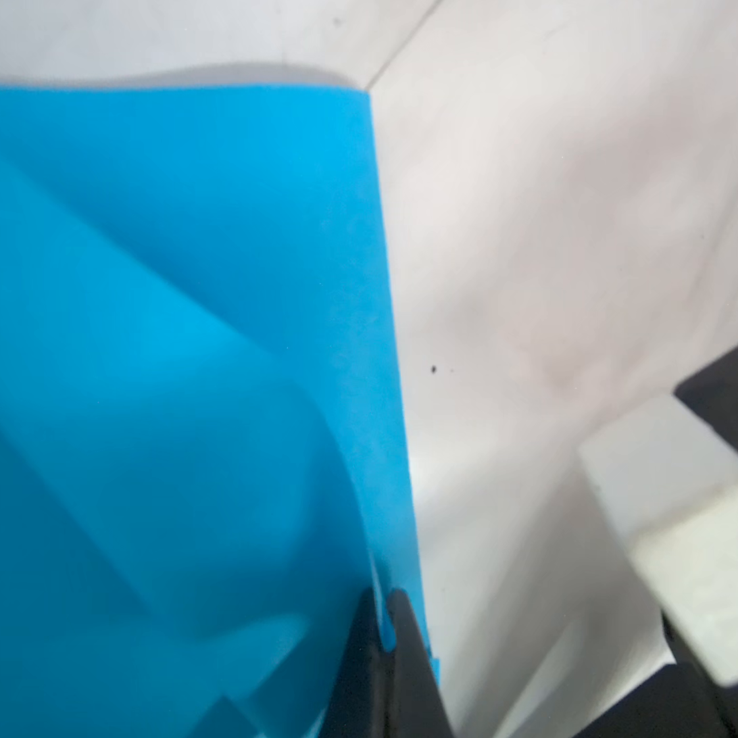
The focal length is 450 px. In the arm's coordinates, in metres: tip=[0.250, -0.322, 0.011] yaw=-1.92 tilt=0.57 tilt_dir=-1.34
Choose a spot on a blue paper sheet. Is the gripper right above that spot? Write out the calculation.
Blue paper sheet: at (40, 271)
Going straight down, the gripper lands at: (370, 610)
Offset right in the picture: about -0.050 m
Offset up in the picture: about 0.067 m
Picture right, in the arm's axes = (cos(yaw), sin(yaw)) = (cos(-1.92), sin(-1.92)) = (-0.342, -0.940)
Picture up, in the arm's axes = (-sin(yaw), cos(yaw)) = (0.940, -0.342)
Move = offset right * picture right + offset up * picture up = -0.050 * (-0.342, -0.940) + 0.067 * (0.940, -0.342) = (0.080, 0.024) m
Target = tip + move = (0.250, -0.322) + (0.080, 0.024) = (0.330, -0.298) m
Length of the move = sqrt(0.080^2 + 0.024^2) = 0.084 m
Lined up (within 0.02 m)? 0.084 >= 0.02, so no
